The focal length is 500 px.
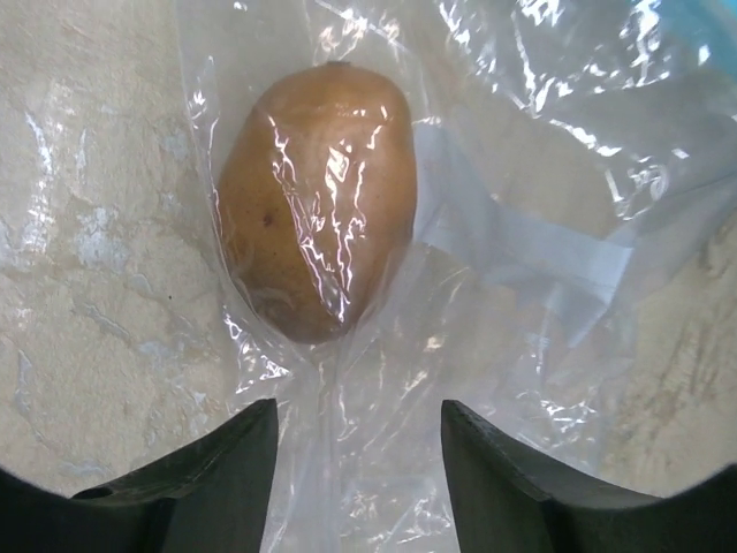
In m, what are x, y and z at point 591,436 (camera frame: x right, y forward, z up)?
(0.113, 0.252, -0.081)

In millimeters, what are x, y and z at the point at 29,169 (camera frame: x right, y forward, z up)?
(-117, 170, 37)

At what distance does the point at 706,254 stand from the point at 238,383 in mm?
232

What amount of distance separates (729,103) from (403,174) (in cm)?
17.9

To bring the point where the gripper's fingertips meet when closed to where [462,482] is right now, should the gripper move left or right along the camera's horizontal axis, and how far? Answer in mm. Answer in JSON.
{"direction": "right", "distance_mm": 23}

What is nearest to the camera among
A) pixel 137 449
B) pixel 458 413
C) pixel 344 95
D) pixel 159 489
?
pixel 159 489

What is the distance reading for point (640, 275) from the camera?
0.788ft

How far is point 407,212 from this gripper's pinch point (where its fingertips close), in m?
0.062

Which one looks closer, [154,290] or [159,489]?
[159,489]

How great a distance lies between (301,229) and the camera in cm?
14.6

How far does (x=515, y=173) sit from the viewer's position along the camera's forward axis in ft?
0.701

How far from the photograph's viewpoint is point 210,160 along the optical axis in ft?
0.602

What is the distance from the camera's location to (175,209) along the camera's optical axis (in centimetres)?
18.4

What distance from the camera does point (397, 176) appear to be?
154 millimetres

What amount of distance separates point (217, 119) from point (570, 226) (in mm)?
156

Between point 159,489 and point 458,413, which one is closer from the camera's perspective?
point 159,489

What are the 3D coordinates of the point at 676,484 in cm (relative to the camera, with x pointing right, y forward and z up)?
(17.1, 27.3, -11.5)

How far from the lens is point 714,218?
244 millimetres

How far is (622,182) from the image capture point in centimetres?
22.8

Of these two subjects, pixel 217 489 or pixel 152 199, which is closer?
pixel 217 489

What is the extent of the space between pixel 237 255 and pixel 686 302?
0.733 ft

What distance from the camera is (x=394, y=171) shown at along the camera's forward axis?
6.02 inches

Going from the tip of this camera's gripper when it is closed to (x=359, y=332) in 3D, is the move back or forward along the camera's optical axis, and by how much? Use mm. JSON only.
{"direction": "forward", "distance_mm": 65}

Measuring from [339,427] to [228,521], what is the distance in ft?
0.441

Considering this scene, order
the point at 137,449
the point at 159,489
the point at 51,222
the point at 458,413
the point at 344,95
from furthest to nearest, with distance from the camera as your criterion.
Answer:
the point at 137,449 > the point at 51,222 > the point at 344,95 > the point at 458,413 > the point at 159,489

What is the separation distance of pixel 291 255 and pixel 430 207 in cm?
7.9

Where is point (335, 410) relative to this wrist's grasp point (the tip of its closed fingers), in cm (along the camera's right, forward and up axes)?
(-1.1, 6.9, -2.0)
